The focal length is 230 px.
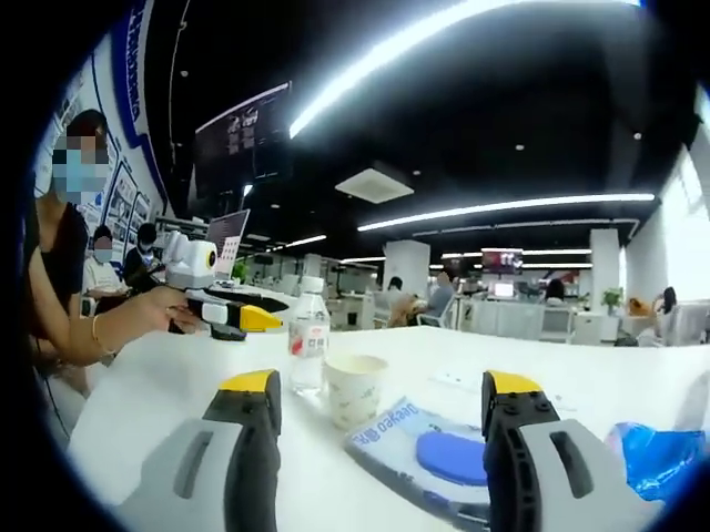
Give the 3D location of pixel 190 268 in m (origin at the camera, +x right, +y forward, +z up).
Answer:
(-0.236, 0.228, 0.002)

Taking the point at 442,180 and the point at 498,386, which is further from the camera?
the point at 442,180

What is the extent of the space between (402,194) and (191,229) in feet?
13.902

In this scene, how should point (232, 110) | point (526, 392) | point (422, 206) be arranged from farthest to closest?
point (422, 206), point (232, 110), point (526, 392)

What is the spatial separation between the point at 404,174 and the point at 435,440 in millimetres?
3603

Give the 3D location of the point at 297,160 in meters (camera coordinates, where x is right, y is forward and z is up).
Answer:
(-1.216, 3.193, 1.691)

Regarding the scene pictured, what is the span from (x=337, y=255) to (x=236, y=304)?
17.119ft

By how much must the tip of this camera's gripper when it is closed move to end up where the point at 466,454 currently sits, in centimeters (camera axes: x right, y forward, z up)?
(7.2, 2.9, -11.8)

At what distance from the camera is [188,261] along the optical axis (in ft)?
0.756

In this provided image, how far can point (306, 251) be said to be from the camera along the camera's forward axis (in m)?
5.301

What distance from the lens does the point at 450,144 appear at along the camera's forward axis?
2621 mm

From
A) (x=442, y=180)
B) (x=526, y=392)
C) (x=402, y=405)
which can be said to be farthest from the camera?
(x=442, y=180)

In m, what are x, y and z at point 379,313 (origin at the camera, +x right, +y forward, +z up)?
(0.050, 3.801, -0.705)

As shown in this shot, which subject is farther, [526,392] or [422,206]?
[422,206]

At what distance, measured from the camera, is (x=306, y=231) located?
5228 millimetres

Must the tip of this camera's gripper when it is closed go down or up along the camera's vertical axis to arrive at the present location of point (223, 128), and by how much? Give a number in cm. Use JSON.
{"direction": "up", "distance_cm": 63.5}

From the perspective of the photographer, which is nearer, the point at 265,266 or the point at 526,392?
the point at 526,392

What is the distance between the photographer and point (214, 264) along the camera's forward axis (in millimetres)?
284

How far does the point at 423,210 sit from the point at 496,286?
2281 millimetres

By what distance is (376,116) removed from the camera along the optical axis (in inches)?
89.98

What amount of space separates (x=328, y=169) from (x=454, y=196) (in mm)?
2231

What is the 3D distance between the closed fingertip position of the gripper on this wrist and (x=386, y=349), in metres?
0.557

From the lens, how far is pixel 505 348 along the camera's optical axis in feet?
2.272

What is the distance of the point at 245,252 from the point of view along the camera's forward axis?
494.9 cm

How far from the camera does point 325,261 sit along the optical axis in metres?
5.352

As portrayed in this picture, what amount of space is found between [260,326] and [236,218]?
2.085 feet

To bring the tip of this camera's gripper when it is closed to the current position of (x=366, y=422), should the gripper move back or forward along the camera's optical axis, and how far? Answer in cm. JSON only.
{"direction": "forward", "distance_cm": 8.3}
